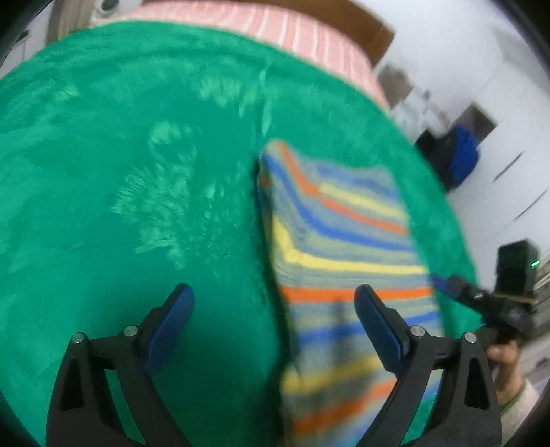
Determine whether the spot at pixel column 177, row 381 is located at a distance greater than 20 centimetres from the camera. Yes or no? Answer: no
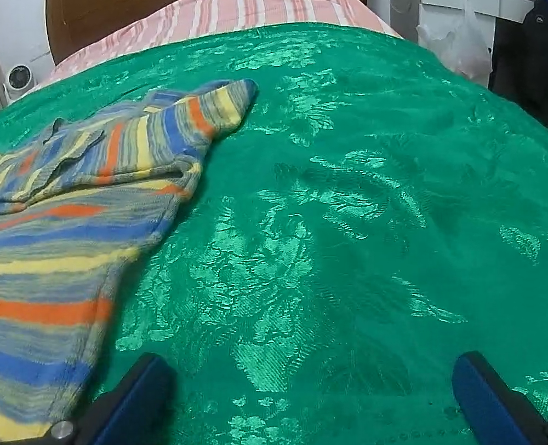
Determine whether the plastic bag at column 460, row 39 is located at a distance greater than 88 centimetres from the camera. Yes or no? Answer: yes
